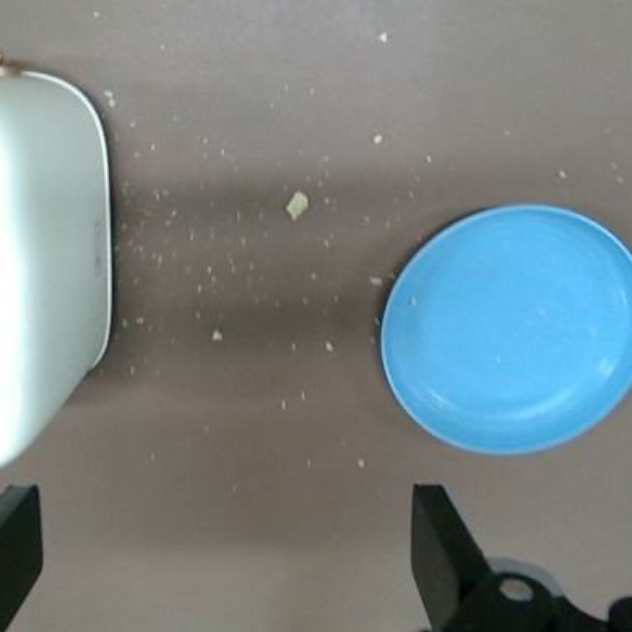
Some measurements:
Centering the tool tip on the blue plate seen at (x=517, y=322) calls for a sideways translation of 20.1 cm right.
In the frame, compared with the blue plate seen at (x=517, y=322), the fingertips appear lower.
